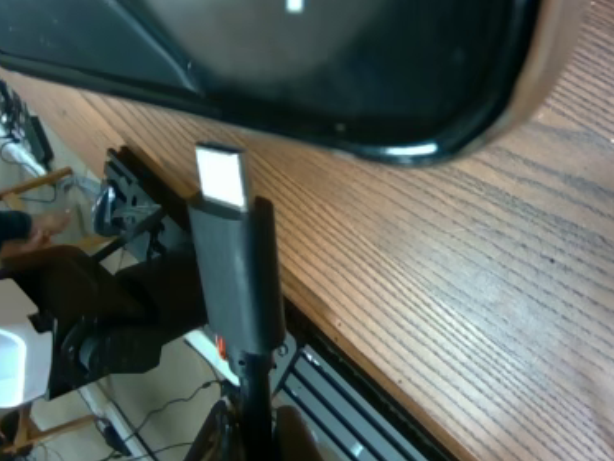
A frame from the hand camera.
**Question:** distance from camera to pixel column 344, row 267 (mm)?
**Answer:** Its depth is about 359 millimetres.

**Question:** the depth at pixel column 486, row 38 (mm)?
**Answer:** Depth: 32 millimetres.

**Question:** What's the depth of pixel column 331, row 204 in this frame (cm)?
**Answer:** Pixel column 331, row 204 sits about 35 centimetres away.

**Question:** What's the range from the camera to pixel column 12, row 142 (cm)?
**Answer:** Depth: 247 centimetres.

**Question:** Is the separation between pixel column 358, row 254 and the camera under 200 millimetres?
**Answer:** no

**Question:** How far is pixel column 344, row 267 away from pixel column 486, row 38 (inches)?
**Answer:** Close to 13 inches.

